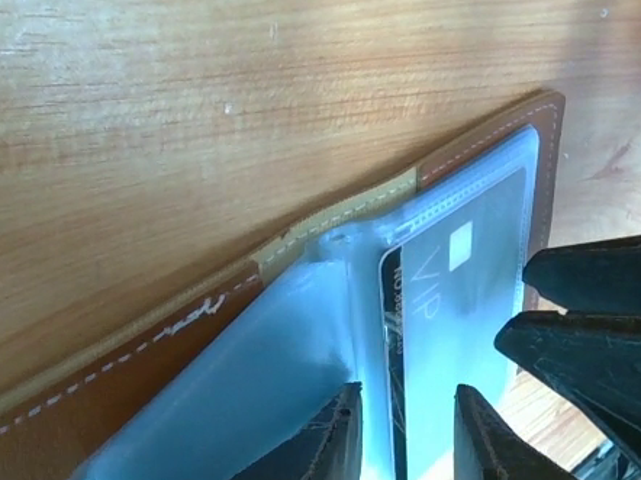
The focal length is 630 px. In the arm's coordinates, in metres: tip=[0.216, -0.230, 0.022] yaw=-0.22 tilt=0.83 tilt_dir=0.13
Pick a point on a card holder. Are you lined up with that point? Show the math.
Card holder: pixel (303, 344)
Where the gripper would land if lowered straight down: (379, 378)
Gap right in the picture ≈ -0.019 m
Gap up in the picture ≈ 0.019 m
Picture right, in the arm's axes = (cos(yaw), sin(yaw)) = (cos(-0.22), sin(-0.22)) = (0.976, -0.218)
Picture up, in the arm's axes = (-sin(yaw), cos(yaw)) = (0.218, 0.976)
Move = gap right × picture right + gap up × picture up = -0.019 × (0.976, -0.218) + 0.019 × (0.218, 0.976) = (-0.014, 0.023) m
Goal = tip + move = (0.216, -0.230) + (-0.014, 0.023) = (0.202, -0.207) m
Length of the move = √((-0.014)² + 0.023²) = 0.027 m
Lined up (within 0.02 m)? 0.027 ≥ 0.02, so no
